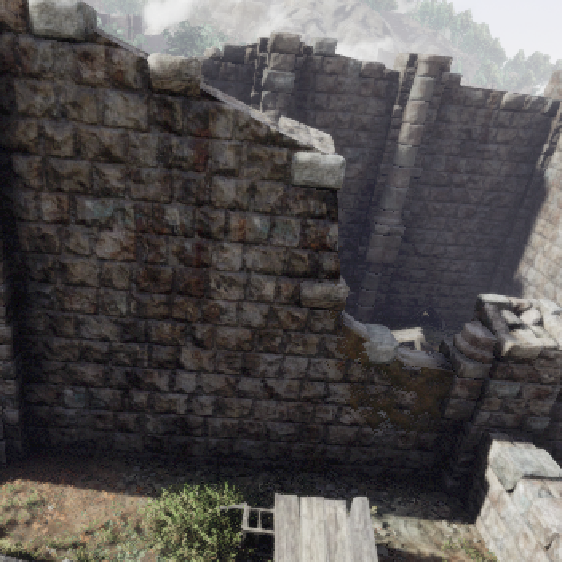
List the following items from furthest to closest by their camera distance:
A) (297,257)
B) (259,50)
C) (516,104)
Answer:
(516,104) → (259,50) → (297,257)

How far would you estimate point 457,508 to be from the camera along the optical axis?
9.41 m

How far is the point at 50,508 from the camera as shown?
306 inches

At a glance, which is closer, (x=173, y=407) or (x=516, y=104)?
(x=173, y=407)

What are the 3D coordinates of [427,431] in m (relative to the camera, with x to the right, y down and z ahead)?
(2.79, 2.92, 9.60)

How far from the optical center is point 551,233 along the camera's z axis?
1636cm

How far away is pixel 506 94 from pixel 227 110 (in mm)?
12358

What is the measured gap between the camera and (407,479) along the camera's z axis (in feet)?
32.3

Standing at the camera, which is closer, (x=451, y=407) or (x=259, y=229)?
(x=259, y=229)

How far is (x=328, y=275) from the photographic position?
828cm

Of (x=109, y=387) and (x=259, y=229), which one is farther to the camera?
(x=109, y=387)

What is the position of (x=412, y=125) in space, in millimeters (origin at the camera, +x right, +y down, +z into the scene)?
(3875, -4487, 16266)

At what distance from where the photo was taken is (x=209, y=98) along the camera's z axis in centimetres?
721

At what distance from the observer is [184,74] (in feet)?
23.0

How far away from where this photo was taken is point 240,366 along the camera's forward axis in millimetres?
8754

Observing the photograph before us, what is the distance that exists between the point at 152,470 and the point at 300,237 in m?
5.11

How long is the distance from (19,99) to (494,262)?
16.1m

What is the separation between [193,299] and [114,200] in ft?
6.24

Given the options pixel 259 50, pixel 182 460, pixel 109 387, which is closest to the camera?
pixel 109 387

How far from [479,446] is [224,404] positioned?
4.80 m

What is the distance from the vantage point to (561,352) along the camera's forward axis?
8717mm

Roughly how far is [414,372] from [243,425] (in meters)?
3.25

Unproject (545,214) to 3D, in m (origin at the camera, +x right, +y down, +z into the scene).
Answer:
(8.23, -1.94, 16.89)
